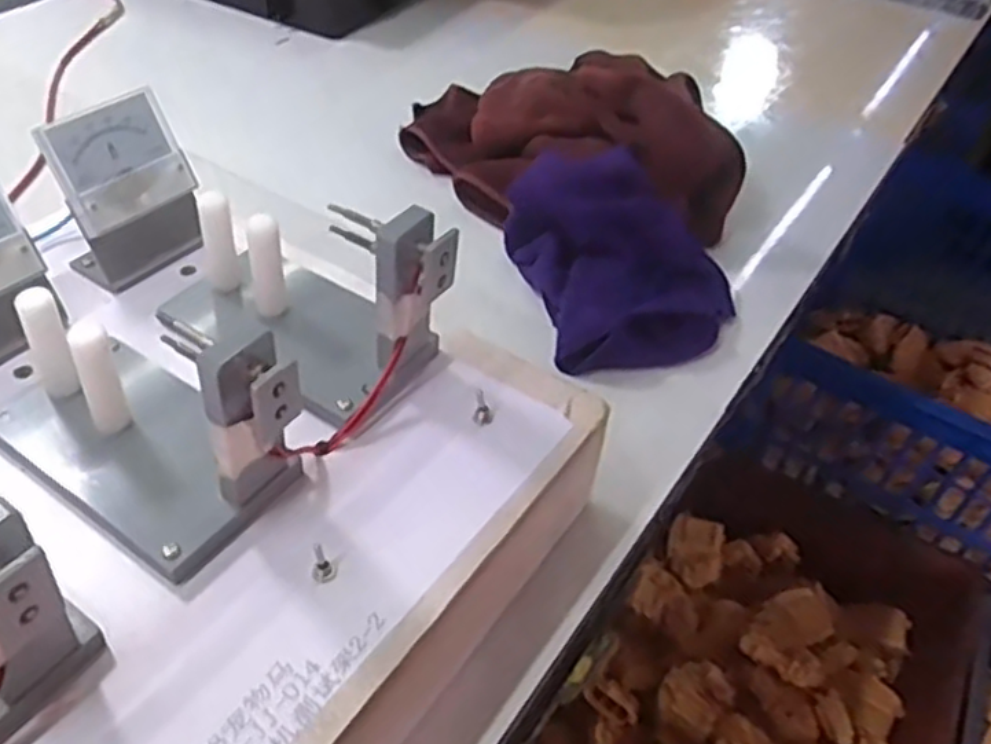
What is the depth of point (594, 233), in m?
0.552
